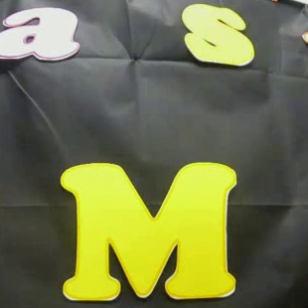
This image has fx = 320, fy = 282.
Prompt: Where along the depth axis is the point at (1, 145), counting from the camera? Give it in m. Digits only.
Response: 0.584

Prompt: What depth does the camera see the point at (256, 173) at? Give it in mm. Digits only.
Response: 669

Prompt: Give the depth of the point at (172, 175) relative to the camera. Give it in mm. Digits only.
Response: 625

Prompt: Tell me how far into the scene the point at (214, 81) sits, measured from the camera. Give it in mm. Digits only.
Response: 702

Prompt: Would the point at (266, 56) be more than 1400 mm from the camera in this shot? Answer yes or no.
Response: No

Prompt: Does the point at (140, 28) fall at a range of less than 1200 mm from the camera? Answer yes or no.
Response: Yes

